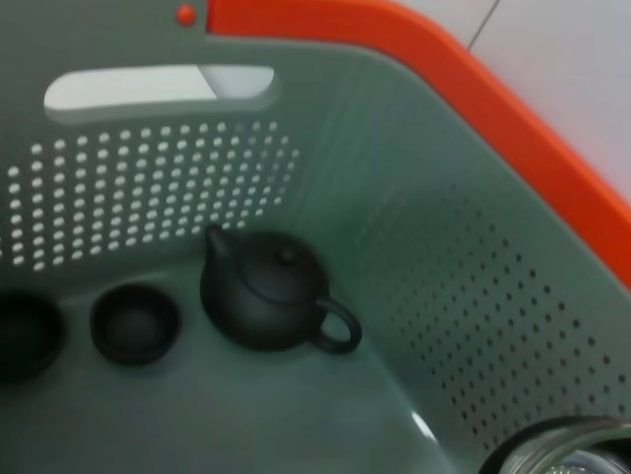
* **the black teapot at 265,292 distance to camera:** 346 mm
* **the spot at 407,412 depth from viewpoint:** 379 mm
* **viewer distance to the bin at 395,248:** 359 mm
